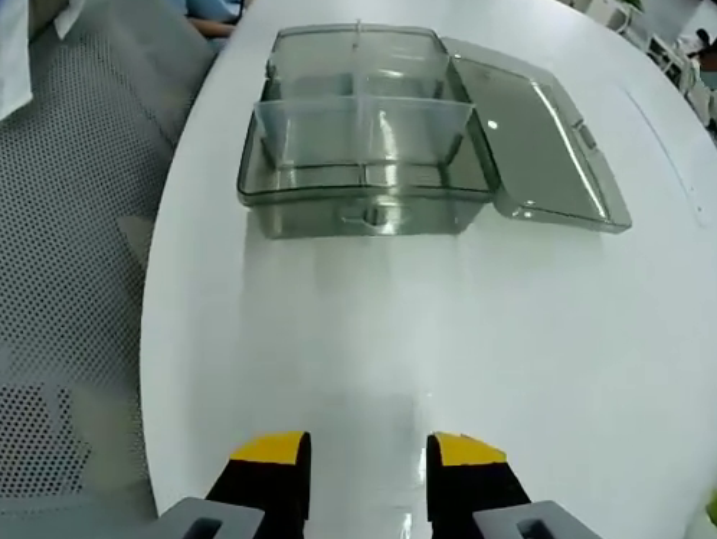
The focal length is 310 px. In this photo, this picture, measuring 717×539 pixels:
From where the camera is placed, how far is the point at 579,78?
25.9 cm

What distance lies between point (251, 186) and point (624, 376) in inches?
9.85

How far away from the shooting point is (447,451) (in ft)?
0.27

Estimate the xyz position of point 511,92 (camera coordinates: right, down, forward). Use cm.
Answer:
(11.5, -13.9, 18.4)

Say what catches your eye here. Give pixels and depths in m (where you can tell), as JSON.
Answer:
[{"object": "mesh chair", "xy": [25, 309]}, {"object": "box", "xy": [362, 149], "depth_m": 0.170}]

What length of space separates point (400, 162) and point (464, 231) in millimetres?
60

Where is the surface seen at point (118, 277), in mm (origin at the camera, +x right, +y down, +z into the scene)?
(-150, 1, 148)

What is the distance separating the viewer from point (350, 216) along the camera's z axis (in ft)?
0.46

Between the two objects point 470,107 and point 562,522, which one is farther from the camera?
point 470,107

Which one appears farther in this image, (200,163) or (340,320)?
(200,163)

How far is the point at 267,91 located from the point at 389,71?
114 mm

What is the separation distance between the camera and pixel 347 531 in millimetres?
110

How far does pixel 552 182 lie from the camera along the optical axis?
0.16m

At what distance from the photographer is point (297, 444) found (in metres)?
0.09

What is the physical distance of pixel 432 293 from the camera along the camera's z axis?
0.15 metres

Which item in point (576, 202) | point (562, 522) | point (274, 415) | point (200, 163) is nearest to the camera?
point (562, 522)

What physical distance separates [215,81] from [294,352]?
0.25 metres

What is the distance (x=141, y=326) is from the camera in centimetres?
14.4
